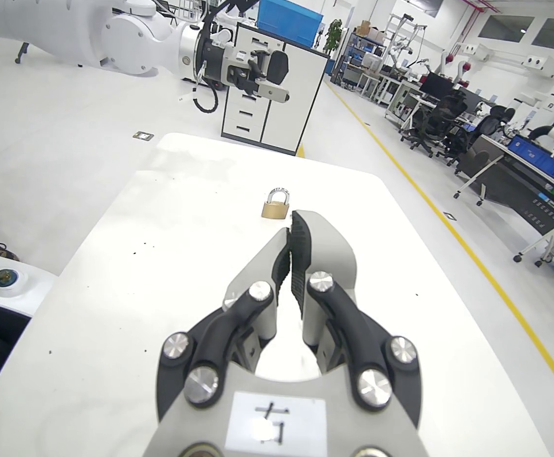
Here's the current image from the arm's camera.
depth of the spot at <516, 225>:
259.2 centimeters
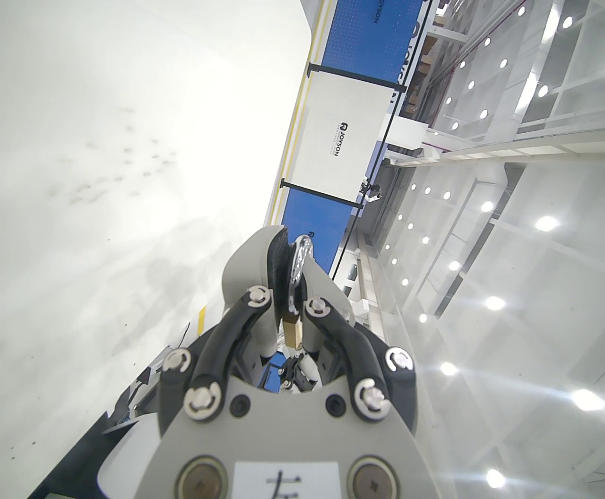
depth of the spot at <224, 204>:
39.1 centimeters
